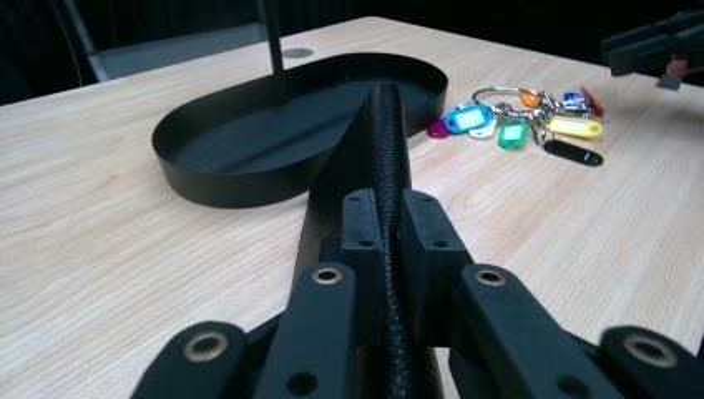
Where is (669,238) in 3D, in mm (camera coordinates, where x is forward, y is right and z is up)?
(232, 207, -25)

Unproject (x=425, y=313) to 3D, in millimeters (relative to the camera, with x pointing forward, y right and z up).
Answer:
(79, 16, -25)

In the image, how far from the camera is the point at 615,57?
0.314 metres

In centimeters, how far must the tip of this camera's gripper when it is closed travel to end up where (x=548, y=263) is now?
15.5

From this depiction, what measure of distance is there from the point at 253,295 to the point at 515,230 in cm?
17.3

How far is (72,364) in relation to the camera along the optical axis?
17.4 centimetres

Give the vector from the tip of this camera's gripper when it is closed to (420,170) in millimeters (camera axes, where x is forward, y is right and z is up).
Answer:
(184, 47, 32)

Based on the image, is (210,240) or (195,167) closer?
(210,240)

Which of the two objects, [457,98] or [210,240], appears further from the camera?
[457,98]

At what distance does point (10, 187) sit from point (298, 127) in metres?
0.239

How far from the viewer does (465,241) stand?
0.233 m

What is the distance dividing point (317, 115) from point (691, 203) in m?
0.317

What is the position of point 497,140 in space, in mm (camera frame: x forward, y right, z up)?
(332, 134, 55)

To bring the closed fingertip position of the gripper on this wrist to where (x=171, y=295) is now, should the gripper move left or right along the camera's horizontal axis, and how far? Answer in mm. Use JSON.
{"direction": "left", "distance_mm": 113}

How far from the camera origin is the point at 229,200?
25.7 cm

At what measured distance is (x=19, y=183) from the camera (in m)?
0.289

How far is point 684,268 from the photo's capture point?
213 millimetres

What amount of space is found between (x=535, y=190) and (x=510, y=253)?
7.5 centimetres

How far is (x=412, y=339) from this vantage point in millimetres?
82

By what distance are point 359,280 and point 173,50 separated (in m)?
1.651

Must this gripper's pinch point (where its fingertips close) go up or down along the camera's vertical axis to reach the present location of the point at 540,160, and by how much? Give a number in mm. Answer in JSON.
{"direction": "up", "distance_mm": 41}

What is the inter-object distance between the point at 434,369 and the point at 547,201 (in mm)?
224

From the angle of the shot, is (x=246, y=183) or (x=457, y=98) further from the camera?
(x=457, y=98)

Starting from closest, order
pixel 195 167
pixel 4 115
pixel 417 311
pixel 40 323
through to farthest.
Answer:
pixel 417 311, pixel 40 323, pixel 195 167, pixel 4 115

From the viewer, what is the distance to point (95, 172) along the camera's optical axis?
0.302 meters

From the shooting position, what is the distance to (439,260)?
76mm

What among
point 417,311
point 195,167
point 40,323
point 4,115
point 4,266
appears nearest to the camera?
point 417,311
